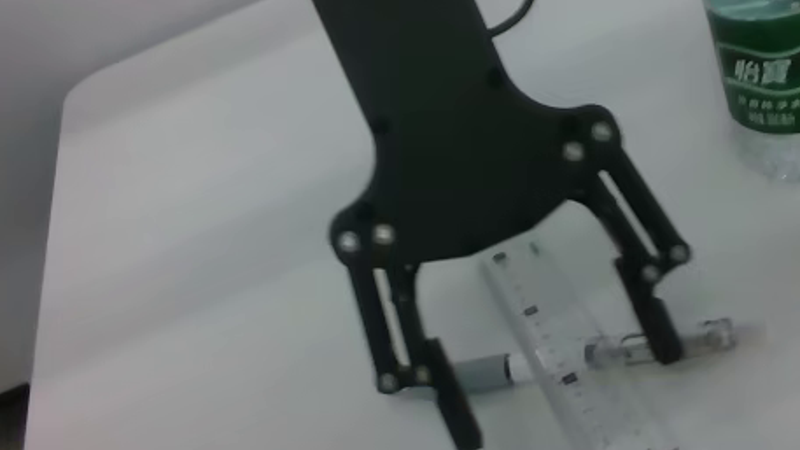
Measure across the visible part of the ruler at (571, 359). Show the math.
True span ≈ 3.1 cm
Endpoints: (535, 381), (606, 339)
Span in the image = √((606 - 535)² + (381 - 339)²) = 82 px
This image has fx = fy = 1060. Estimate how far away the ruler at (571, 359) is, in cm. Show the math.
Distance = focal length × true span / span in the image = 1060 × 3.1 / 82 = 40.1 cm
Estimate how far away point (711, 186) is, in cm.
45.7
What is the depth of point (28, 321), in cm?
87.9
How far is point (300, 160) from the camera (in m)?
0.584
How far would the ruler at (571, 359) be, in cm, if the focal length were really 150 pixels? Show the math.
Distance = focal length × true span / span in the image = 150 × 3.1 / 82 = 5.7 cm
